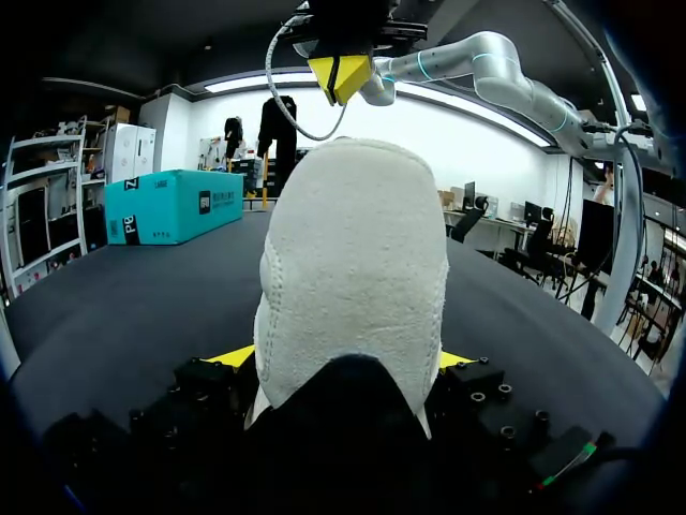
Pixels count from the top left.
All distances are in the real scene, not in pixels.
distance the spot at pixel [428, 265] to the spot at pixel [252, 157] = 3.352 m
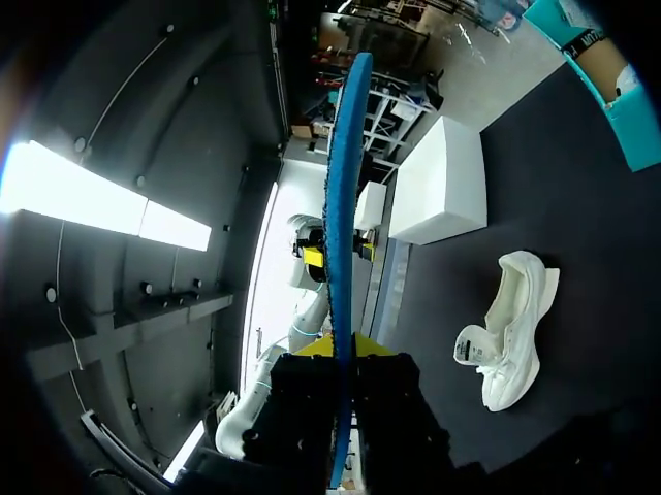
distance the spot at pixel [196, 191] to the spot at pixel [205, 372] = 3.995 m
